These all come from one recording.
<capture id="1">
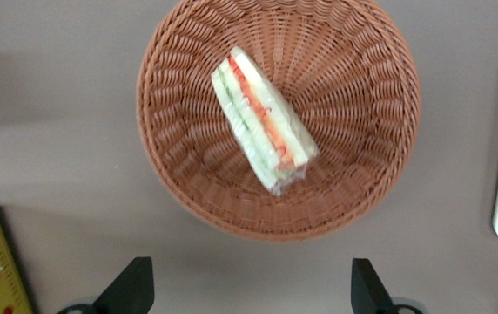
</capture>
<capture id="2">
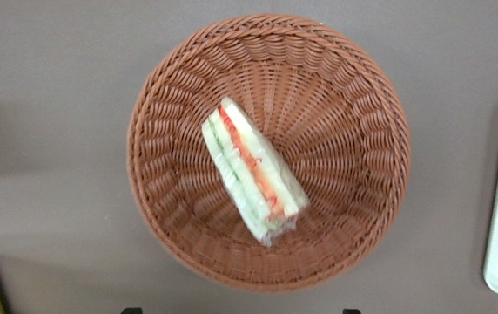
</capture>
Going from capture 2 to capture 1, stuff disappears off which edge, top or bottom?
Top.
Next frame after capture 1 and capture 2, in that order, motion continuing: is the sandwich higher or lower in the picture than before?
Lower.
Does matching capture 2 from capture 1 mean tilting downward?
No.
